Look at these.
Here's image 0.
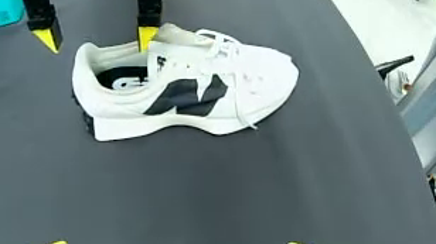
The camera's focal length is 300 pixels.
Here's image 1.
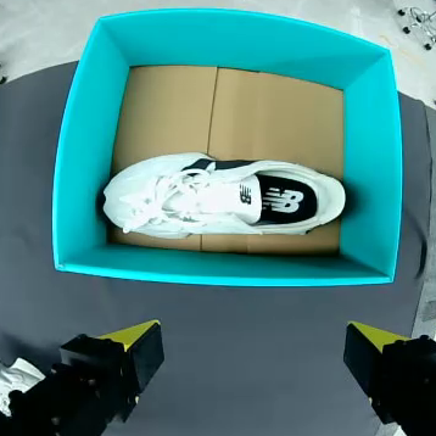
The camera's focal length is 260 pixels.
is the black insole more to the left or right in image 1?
Right.
